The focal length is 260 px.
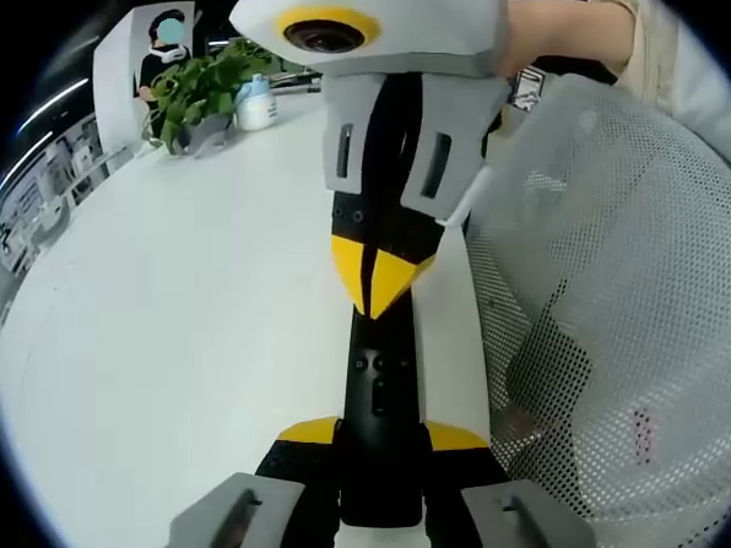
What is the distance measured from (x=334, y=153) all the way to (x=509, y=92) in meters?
0.082

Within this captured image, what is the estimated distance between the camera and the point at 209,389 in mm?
130

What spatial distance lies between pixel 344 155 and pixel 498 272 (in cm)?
16.1

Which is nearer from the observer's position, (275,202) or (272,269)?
(272,269)

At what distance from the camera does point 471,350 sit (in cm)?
15.4

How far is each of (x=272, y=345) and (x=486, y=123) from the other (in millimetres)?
164

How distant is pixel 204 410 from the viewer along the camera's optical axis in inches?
4.73

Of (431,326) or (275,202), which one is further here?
(275,202)

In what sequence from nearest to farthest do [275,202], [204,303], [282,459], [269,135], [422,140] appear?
[282,459]
[422,140]
[204,303]
[275,202]
[269,135]

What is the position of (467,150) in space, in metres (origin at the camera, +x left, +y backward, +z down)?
(-0.036, -0.081, -0.046)

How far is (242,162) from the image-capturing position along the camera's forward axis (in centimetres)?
38.7

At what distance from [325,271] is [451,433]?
5.89 inches

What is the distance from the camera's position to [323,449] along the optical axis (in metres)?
0.074

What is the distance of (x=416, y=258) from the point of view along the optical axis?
0.358 feet

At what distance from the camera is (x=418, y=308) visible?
0.585 ft

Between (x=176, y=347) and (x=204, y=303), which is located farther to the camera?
(x=204, y=303)

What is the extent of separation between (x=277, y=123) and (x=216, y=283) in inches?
23.67

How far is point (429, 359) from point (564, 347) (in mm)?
95

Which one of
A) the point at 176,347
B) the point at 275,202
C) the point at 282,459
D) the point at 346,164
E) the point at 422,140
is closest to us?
the point at 282,459

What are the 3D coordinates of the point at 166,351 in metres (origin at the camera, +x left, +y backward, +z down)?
(0.150, -0.145, 0.053)

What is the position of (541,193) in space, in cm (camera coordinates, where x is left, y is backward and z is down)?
(-14.6, -17.5, -7.2)

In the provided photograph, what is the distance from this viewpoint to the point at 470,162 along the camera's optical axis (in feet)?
0.271

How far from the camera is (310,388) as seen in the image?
137mm
